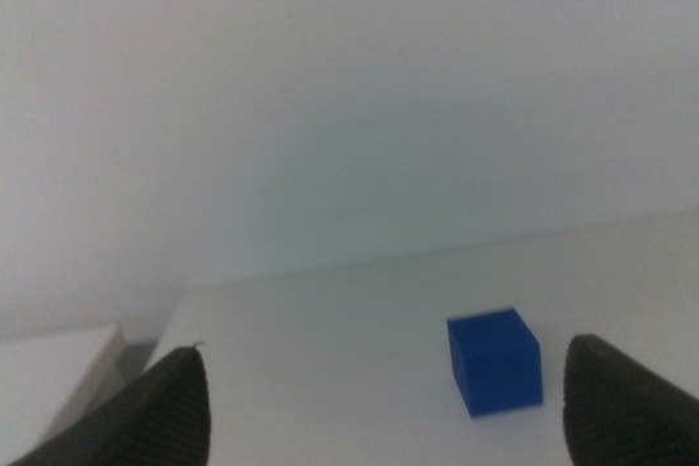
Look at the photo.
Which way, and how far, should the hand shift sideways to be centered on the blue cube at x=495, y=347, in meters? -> Right: 0.08 meters.
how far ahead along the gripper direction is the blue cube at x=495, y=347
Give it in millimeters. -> 228 millimeters.
